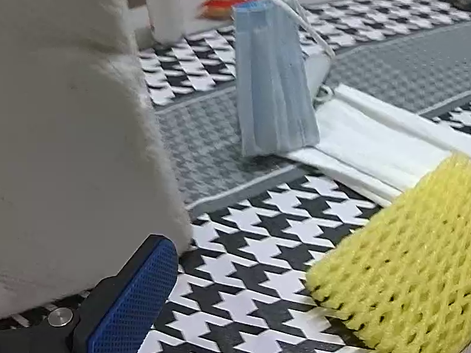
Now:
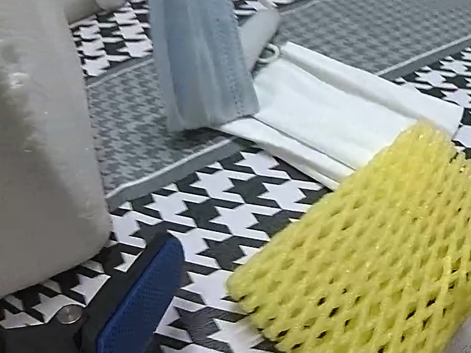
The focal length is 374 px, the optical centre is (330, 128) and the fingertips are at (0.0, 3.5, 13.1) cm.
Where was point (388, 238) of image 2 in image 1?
[433, 241]
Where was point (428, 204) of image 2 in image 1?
[464, 217]
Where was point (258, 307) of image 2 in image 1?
[332, 293]
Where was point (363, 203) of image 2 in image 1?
[413, 215]
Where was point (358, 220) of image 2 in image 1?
[409, 227]
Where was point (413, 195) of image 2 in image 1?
[452, 209]
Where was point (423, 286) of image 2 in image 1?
[461, 280]
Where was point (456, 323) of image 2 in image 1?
out of view
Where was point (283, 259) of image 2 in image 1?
[352, 256]
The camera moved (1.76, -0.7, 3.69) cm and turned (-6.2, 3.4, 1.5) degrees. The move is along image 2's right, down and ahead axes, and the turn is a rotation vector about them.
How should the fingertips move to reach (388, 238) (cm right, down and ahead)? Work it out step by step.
Match in image 1: (433, 241)
Lens distortion: too large to triangulate
Estimated depth ≈ 13.0 cm
Right of the camera ≈ 2.1 cm
Down from the camera ≈ 4.0 cm
Offset = (right, down, depth) - fingertips = (2.1, 4.0, 13.0) - (0.0, 3.5, 13.1) = (2.1, 0.5, -0.1) cm
Between the fingers? maybe
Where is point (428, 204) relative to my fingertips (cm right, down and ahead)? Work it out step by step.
Match in image 1: (464, 217)
Lens distortion: too large to triangulate
Estimated depth ≈ 14.2 cm
Right of the camera ≈ 3.9 cm
Down from the camera ≈ 3.0 cm
Offset = (right, down, depth) - fingertips = (3.9, 3.0, 14.2) - (0.0, 3.5, 13.1) = (3.9, -0.5, 1.1) cm
Between the fingers? maybe
